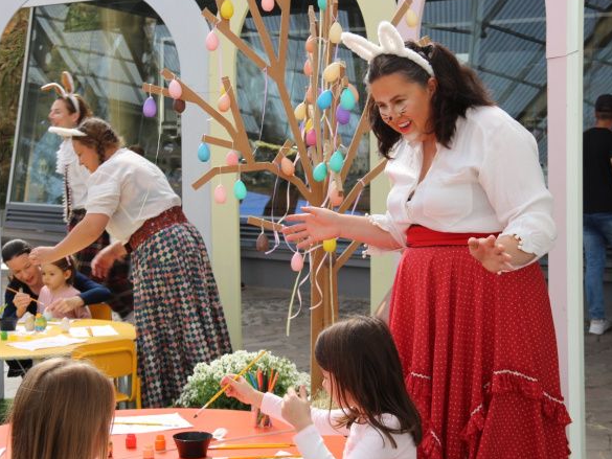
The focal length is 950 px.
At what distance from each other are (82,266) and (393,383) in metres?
4.44

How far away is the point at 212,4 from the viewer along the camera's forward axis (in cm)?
1242

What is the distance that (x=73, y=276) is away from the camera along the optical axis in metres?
6.13

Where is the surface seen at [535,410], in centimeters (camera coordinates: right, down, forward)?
(64, 51, 265)

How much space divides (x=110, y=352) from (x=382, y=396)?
242cm

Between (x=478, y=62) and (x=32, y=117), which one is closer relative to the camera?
(x=478, y=62)

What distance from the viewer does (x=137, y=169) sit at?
188 inches

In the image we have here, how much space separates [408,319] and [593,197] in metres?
5.81

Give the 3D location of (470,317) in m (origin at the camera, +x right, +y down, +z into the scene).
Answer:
(0.47, 0.25, 2.70)

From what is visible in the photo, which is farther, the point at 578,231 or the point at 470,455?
the point at 578,231

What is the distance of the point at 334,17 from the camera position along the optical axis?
162 inches

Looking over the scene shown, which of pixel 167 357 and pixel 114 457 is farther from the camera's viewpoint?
pixel 167 357

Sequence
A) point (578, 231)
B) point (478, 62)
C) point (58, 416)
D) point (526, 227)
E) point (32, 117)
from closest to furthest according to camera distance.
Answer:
point (58, 416) → point (526, 227) → point (578, 231) → point (478, 62) → point (32, 117)

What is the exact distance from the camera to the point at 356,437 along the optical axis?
8.26ft

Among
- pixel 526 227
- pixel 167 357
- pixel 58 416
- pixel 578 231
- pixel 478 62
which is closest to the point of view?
pixel 58 416

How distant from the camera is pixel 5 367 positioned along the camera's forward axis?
26.7ft

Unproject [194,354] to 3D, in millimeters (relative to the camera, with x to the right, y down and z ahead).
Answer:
(-571, 641, 4884)

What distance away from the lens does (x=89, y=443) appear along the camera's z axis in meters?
2.08

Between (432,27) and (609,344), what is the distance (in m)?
5.15

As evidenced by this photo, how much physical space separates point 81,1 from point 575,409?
410 inches

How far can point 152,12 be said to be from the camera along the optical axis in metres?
13.2

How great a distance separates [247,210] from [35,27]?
4.68 metres

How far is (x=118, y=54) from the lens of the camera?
13650 millimetres
